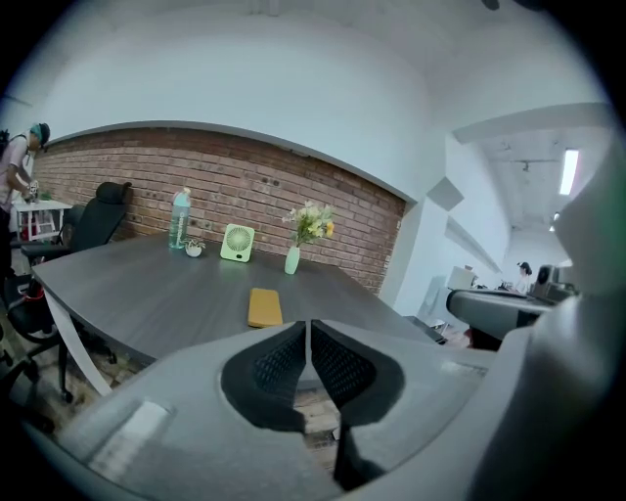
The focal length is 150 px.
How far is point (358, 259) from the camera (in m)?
1.13
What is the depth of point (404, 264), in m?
1.07
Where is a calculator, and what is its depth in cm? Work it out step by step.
Position in the image: (265, 306)
Opposite edges: (248, 307), (280, 307)
Apparent span = 280 - 248 = 32 px
True span ≈ 7.7 cm
Depth = focal length × true span / apparent span = 150 × 7.7 / 32 = 36.1 cm
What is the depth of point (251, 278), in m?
0.52
